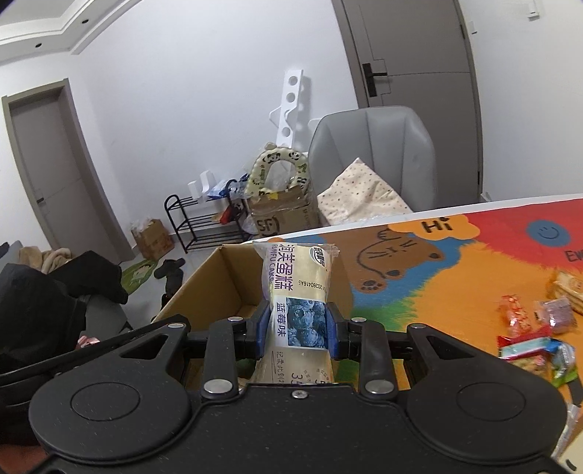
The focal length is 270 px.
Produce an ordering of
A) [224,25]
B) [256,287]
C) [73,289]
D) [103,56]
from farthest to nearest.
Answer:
[103,56] → [224,25] → [73,289] → [256,287]

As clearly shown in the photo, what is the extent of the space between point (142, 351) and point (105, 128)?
2.79 meters

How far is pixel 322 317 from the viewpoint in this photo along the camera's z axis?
0.12 metres

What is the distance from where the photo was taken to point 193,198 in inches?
76.61

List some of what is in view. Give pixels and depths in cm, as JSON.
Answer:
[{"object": "colourful table mat", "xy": [420, 264], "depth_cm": 36.5}, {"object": "cream blueberry cake packet", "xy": [296, 288], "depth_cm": 13.2}]

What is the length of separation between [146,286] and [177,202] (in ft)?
2.46

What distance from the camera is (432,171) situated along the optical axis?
0.82m

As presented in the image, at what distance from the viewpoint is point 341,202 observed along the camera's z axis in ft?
3.12

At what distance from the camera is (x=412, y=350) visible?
79 millimetres

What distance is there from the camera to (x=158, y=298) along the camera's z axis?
1768 mm

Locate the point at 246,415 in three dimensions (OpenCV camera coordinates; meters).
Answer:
(-0.010, 0.037, 0.048)

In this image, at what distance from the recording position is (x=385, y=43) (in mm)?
1368

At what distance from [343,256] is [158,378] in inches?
15.66

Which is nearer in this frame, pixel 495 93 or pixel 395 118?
pixel 395 118

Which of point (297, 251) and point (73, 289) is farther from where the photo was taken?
point (73, 289)

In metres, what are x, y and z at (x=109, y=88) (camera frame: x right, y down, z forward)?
(-1.639, -1.331, 1.802)

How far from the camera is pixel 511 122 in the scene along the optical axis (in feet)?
3.47

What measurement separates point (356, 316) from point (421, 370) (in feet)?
0.86
